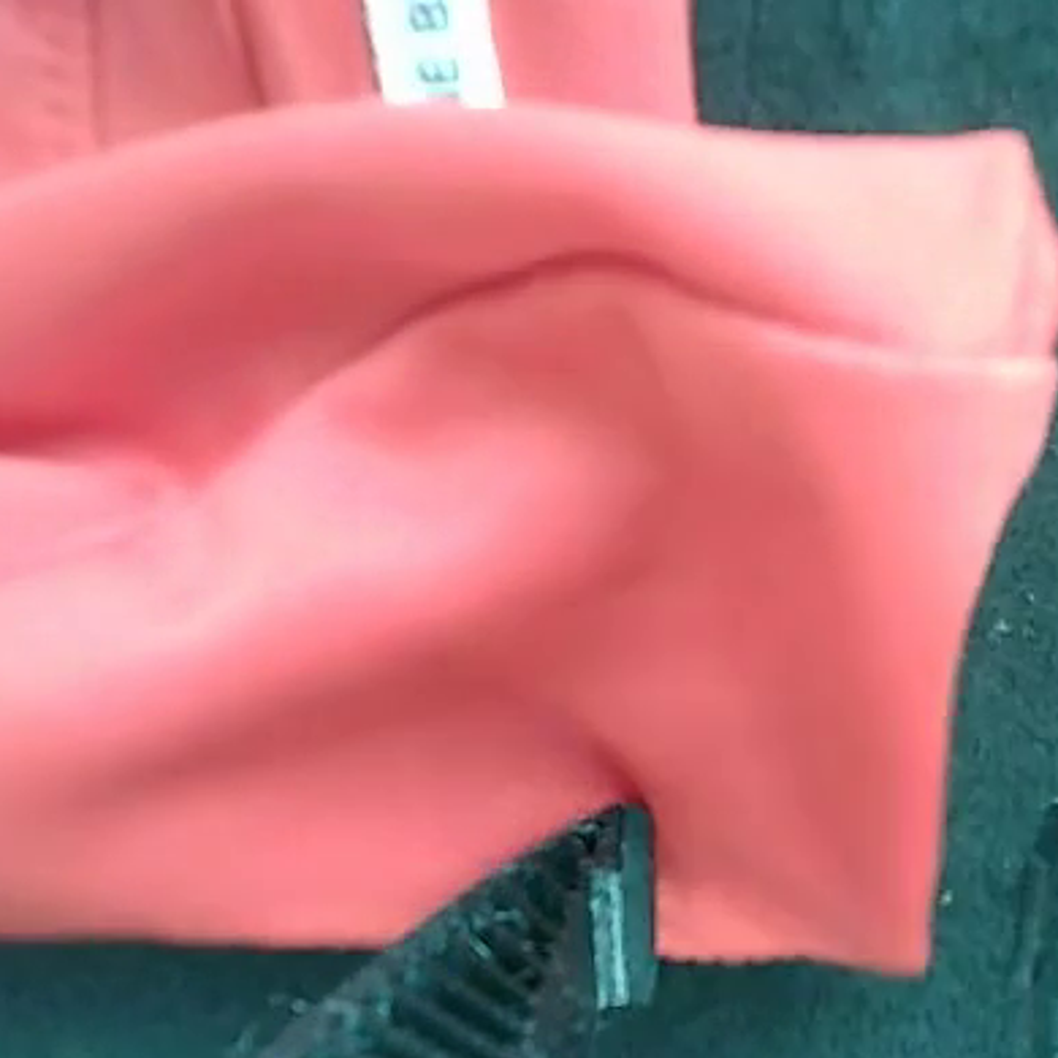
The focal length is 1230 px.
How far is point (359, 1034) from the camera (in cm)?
9.3
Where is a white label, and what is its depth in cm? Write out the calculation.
Position in the image: (440, 50)
Edges: (373, 54), (497, 54)
Apparent size = 497 - 373 = 124 px
Physical size: about 1.1 cm
Distance from the camera = focal length * physical size / apparent size = 1230 * 1.1 / 124 = 10.9 cm
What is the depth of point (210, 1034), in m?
0.16
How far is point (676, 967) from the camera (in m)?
0.15
